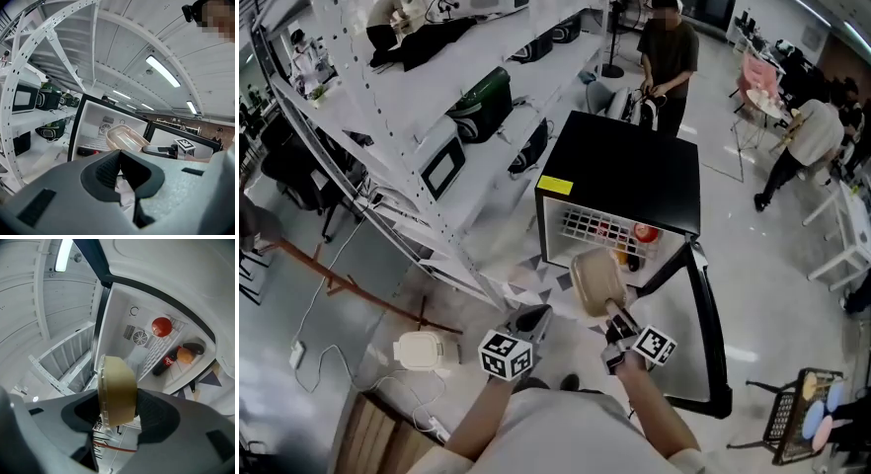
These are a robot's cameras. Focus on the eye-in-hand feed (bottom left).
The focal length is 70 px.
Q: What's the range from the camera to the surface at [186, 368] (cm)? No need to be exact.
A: Maybe 27 centimeters.
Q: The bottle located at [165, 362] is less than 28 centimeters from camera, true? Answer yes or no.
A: no
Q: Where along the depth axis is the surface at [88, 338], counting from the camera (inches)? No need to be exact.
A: Roughly 54 inches.
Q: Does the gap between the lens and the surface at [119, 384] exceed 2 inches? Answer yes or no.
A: yes
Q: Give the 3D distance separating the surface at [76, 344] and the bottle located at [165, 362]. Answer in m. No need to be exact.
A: I get 1.21 meters.
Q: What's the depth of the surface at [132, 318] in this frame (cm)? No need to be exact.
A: That's 36 centimeters.
